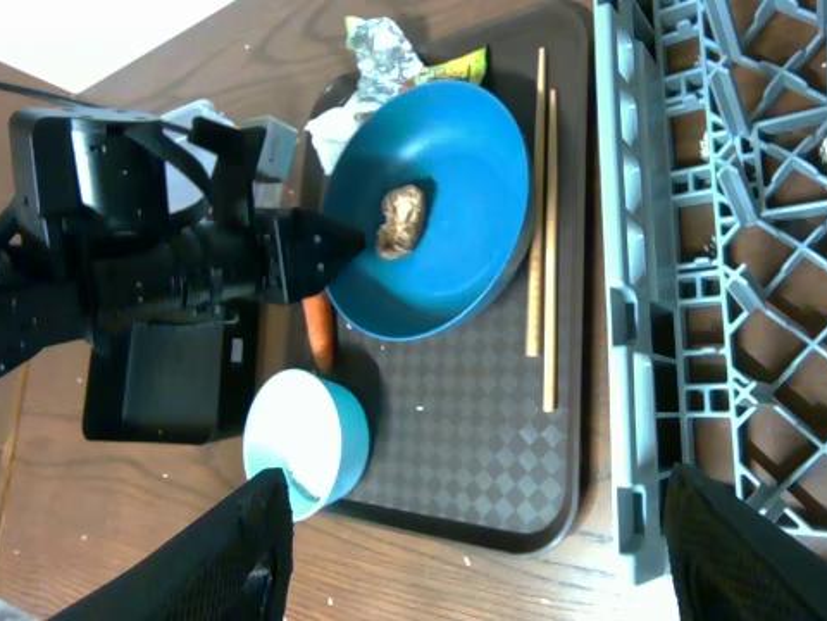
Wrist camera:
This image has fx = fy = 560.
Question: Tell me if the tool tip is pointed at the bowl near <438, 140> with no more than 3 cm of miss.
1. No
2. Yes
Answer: 1

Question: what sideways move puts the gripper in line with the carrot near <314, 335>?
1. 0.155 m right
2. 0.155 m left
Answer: 2

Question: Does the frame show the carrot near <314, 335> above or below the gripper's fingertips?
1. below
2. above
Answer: 2

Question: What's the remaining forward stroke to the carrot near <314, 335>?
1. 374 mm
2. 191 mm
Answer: 1

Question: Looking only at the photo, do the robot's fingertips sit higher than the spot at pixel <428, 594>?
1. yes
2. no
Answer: 1

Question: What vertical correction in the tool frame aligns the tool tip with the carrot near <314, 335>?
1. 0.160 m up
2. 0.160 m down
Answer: 2

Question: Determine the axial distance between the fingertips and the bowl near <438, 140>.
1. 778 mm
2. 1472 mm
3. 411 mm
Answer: 3

